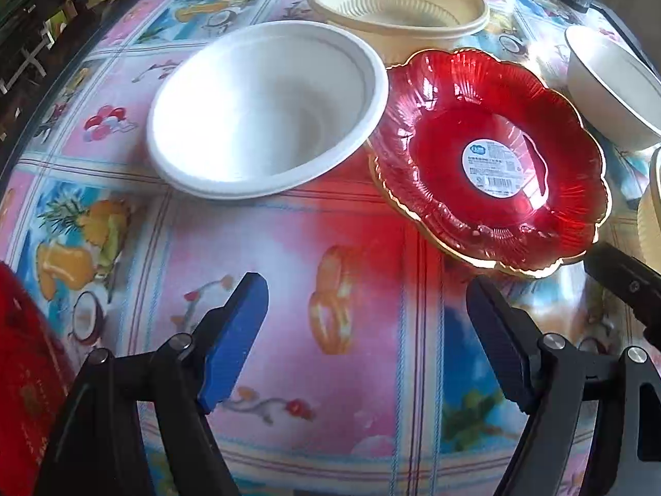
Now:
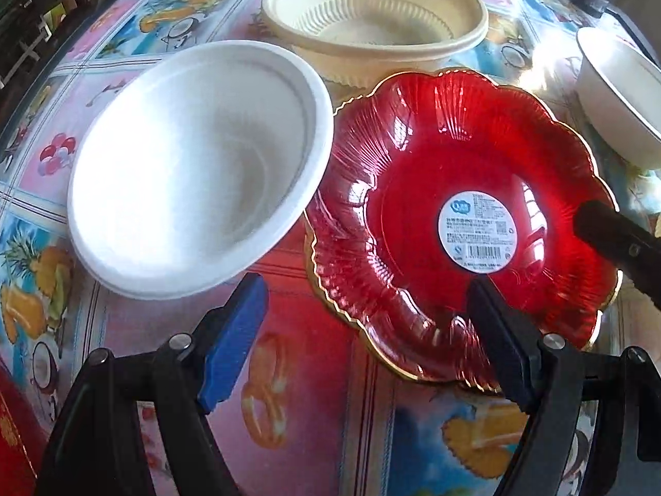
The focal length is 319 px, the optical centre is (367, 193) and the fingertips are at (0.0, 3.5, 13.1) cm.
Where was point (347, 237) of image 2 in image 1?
[400, 161]
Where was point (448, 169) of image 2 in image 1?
[466, 123]
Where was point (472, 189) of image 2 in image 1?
[486, 138]
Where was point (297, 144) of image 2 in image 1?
[356, 95]
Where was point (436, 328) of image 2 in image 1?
[470, 229]
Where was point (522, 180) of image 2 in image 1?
[526, 134]
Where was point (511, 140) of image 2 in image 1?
[515, 105]
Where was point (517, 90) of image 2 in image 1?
[517, 66]
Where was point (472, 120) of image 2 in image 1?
[482, 88]
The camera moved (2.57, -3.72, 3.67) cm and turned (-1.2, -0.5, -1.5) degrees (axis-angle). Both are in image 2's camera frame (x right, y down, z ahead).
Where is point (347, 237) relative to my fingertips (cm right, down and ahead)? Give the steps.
Match in image 1: (400, 161)
Lens distortion: small
With the camera's turn undone = (400, 161) rotated by (1.2, 0.5, 1.5) degrees = (404, 155)
Shift in y = 155 − 237 = -82 px
Pixels from centre = 155 − 193 = -38 px
Depth = (focal length × move down − pixels from centre × move ahead) / shift = (319 × (-3.72) − (-38) × 3.67) / (-82) = (-1186.68 − (-139.46)) / (-82) = -1047.22 / (-82) = 12.8 cm
Right of the camera = (x − centre x) × depth / focal length = (347 − 367) × 12.8 / 319 = -0.8 cm
Down from the camera = (y − centre y) × depth / focal length = (237 − 193) × 12.8 / 319 = 1.8 cm
Offset = (right, down, depth) − fingertips = (-0.8, 1.8, 12.8) − (0.0, 3.5, 13.1) = (-0.8, -1.7, -0.3) cm
Between the fingers? maybe
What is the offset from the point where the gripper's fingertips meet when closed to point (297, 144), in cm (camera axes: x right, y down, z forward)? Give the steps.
Match in image 1: (356, 95)
Lens distortion: small
With the camera's turn undone = (356, 95) rotated by (1.2, 0.5, 1.5) degrees = (361, 87)
Shift in x = 361 − 297 = 64 px
Pixels from centre = 361 − 367 = -6 px
Depth = (focal length × move right − pixels from centre × move ahead) / shift = (319 × 2.57 − (-6) × 3.67) / 64 = (819.83 − (-22.02)) / 64 = 841.85 / 64 = 13.2 cm
Right of the camera = (x − centre x) × depth / focal length = (297 − 367) × 13.2 / 319 = -2.9 cm
Down from the camera = (y − centre y) × depth / focal length = (144 − 193) × 13.2 / 319 = -2.0 cm
Offset = (right, down, depth) − fingertips = (-2.9, -2.0, 13.2) − (0.0, 3.5, 13.1) = (-2.9, -5.5, 0.1) cm
Between the fingers? no
